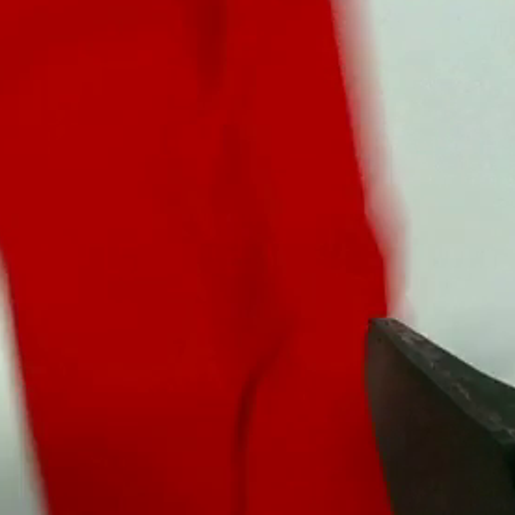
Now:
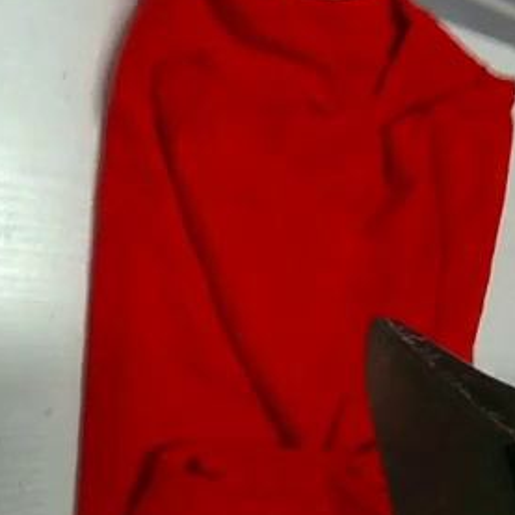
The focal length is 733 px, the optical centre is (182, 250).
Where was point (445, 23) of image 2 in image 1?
out of view
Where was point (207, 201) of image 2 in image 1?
out of view
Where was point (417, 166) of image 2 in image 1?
out of view
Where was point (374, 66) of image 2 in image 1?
out of view
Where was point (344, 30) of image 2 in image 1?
out of view
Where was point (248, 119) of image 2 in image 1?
out of view
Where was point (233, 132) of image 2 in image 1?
out of view
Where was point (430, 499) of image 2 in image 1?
on the gripper
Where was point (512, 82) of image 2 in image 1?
out of view
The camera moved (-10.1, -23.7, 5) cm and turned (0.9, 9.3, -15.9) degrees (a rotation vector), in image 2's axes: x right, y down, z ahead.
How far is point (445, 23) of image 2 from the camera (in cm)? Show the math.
Same point in image 1: out of view, so can't triangulate
Estimated depth ~ 39.4 cm
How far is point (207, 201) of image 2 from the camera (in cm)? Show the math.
Same point in image 1: out of view, so can't triangulate
Estimated depth ~ 29.1 cm
